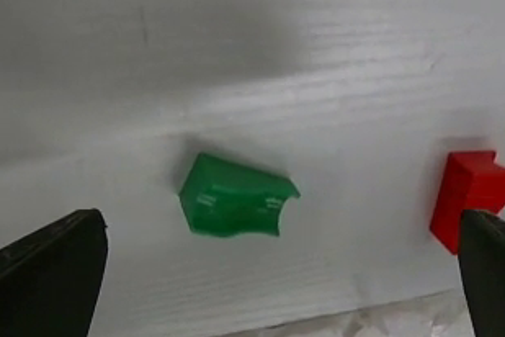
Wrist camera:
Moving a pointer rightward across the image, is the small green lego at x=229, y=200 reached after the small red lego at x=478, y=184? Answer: no
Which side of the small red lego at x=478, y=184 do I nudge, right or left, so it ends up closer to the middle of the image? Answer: right
